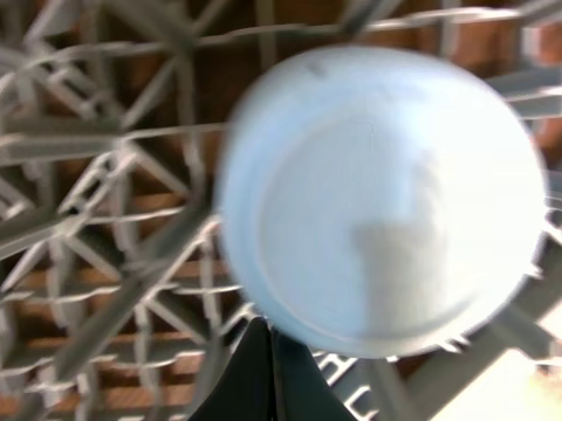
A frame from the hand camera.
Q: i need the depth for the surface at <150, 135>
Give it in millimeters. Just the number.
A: 174
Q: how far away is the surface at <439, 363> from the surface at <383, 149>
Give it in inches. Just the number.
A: 6.8
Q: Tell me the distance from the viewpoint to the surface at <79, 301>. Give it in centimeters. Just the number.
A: 19.3
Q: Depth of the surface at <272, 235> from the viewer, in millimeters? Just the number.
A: 72
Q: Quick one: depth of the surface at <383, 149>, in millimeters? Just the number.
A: 70
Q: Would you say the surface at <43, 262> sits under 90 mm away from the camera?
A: Nope.
